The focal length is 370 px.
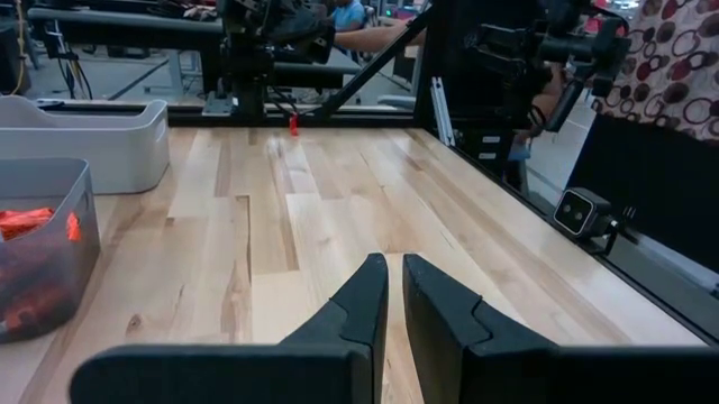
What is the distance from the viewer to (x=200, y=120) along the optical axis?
65.9 cm

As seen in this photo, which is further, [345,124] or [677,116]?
[677,116]

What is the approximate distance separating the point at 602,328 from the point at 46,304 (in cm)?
43.0

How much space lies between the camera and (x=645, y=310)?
0.334 meters

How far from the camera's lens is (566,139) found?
278.4 cm

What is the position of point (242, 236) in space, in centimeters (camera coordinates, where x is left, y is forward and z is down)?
(12.5, 37.7, 3.2)

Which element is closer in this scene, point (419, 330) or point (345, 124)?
point (419, 330)

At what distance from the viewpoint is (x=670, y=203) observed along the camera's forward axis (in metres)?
1.963

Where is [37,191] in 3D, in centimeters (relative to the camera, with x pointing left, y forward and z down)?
(28.5, 31.6, -1.3)

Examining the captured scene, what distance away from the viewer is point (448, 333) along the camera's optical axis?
64 mm

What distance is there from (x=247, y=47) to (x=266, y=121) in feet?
0.444

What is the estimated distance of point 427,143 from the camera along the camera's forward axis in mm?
699

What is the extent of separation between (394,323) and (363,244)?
0.363 feet

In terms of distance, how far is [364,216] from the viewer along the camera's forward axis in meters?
0.438

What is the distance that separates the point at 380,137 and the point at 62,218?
538mm

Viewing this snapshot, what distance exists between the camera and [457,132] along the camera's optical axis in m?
0.810
